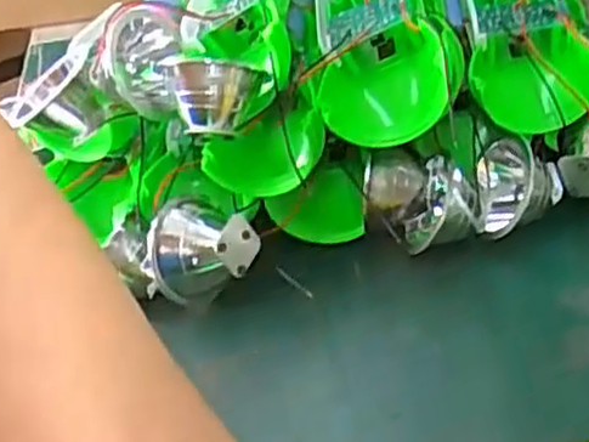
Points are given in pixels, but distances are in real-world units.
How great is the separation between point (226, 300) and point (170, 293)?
0.022 metres

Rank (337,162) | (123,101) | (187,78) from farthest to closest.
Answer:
1. (337,162)
2. (123,101)
3. (187,78)

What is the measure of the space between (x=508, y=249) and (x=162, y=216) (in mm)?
139

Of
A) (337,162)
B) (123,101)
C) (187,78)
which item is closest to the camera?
(187,78)

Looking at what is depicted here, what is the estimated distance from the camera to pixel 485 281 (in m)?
0.328

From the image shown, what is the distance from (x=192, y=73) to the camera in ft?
0.987

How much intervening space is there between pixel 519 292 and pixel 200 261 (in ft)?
0.406

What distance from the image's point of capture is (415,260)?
0.334 metres

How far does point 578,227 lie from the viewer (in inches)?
13.40

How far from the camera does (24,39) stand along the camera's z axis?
1.730 feet

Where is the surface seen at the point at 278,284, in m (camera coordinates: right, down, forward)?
(-0.006, 0.025, 0.331)

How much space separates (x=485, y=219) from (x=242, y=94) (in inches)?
4.42

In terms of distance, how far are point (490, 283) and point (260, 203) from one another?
0.097 m

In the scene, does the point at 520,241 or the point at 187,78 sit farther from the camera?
the point at 520,241

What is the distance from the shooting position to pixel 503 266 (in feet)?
1.090

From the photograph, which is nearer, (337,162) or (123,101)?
(123,101)

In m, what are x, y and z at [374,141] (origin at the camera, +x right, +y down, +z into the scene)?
(0.031, -0.030, 0.318)

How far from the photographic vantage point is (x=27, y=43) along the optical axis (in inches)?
20.83

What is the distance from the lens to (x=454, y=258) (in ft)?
1.095

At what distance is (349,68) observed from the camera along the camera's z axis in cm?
33.4

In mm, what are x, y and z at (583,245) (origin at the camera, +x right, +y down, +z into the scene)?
(117, 10, 336)

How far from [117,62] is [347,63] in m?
0.092
